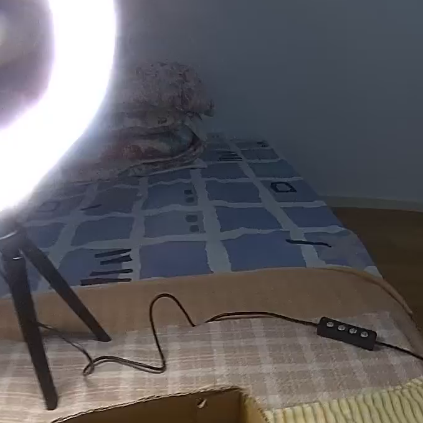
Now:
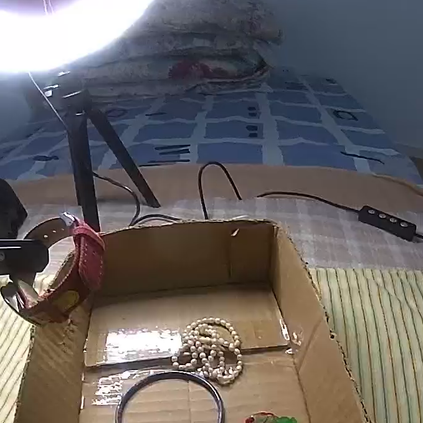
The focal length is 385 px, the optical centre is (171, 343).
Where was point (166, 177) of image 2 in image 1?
[111, 300]
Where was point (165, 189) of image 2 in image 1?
[112, 315]
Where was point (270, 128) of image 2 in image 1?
[209, 216]
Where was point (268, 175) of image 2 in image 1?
[217, 287]
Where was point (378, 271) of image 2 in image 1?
[344, 400]
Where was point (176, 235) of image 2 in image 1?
[140, 412]
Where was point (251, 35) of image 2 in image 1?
[182, 110]
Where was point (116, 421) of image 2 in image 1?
out of view
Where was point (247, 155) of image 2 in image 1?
[191, 258]
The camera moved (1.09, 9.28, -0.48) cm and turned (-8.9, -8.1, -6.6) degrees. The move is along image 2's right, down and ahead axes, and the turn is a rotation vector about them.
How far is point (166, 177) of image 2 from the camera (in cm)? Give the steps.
Match in image 1: (111, 300)
Lens distortion: too large to triangulate
Depth by eye ~ 50.5 cm
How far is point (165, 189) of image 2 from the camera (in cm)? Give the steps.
Match in image 1: (112, 315)
Lens distortion: too large to triangulate
Depth by eye ~ 48.0 cm
